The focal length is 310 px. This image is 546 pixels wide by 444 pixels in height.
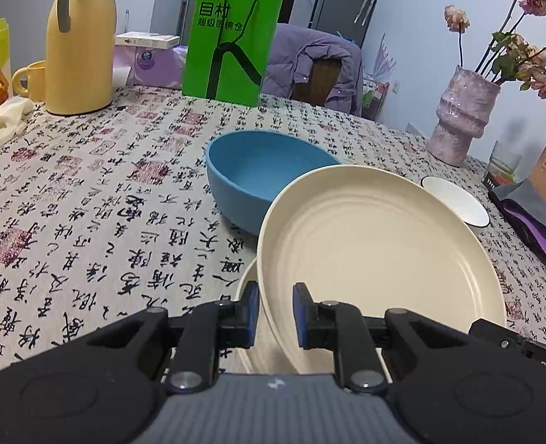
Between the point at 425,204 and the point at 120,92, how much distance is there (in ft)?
2.079

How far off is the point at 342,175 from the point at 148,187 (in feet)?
0.785

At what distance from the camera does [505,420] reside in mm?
36

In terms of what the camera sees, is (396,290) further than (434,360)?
Yes

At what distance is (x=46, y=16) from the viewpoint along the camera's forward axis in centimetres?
202.0

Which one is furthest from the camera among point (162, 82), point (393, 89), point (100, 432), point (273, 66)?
point (393, 89)

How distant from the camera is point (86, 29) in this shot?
38.3 centimetres

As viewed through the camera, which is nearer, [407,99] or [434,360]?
[434,360]

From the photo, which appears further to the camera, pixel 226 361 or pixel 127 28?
pixel 127 28

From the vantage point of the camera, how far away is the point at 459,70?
0.590 meters

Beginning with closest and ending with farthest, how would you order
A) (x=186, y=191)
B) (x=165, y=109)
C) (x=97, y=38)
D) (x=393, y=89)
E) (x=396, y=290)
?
1. (x=396, y=290)
2. (x=186, y=191)
3. (x=97, y=38)
4. (x=165, y=109)
5. (x=393, y=89)

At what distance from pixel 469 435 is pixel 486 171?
86.4cm

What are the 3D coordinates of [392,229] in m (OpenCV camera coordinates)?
(0.093, 0.006, 0.229)

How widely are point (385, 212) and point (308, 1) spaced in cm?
502.1

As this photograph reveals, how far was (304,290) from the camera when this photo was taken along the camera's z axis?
0.423 ft

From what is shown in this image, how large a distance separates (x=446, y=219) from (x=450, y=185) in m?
0.241

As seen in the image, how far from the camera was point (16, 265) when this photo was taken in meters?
0.216

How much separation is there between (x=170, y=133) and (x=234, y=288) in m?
0.324

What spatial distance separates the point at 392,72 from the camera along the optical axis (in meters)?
1.961

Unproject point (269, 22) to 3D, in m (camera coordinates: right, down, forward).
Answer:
(-0.009, -0.414, 0.552)

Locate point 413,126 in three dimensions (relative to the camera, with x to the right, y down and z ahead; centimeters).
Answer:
(81.6, -55.2, 160.8)

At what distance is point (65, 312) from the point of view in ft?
0.663

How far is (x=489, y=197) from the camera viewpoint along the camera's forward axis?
579mm
